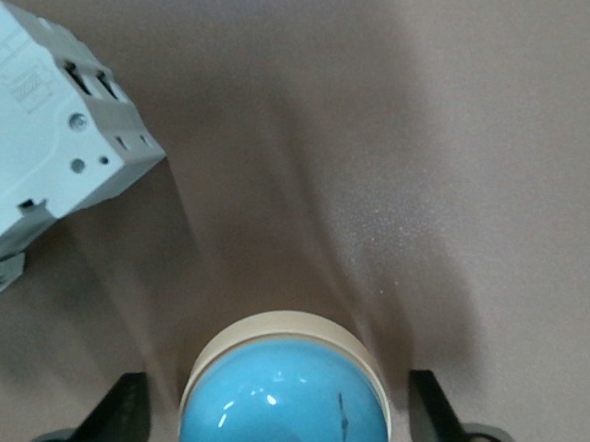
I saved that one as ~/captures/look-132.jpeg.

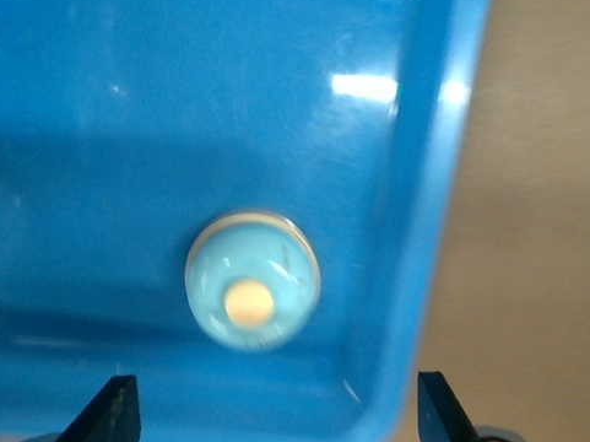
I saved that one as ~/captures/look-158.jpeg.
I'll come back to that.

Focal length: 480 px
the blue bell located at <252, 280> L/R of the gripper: Left.
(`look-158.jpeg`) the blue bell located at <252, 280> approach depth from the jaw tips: 45 mm.
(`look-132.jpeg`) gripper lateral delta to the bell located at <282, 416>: 4 mm right.
